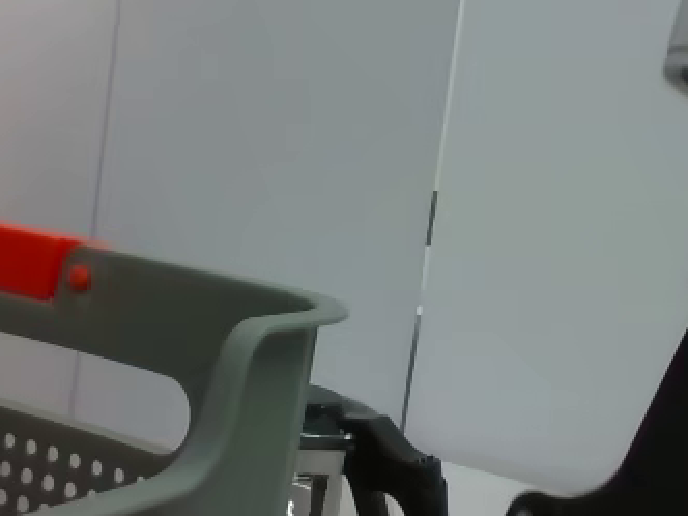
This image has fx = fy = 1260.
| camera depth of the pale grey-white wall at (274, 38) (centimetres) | 76.5 |
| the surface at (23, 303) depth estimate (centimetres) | 45.8 |
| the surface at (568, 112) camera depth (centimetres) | 94.1 |
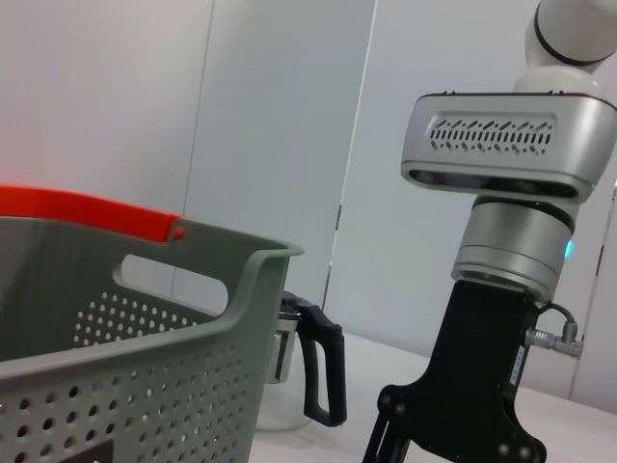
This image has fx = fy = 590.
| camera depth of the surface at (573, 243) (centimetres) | 84.1 |
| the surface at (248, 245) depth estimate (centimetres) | 40.3 |
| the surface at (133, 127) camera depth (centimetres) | 56.3 |
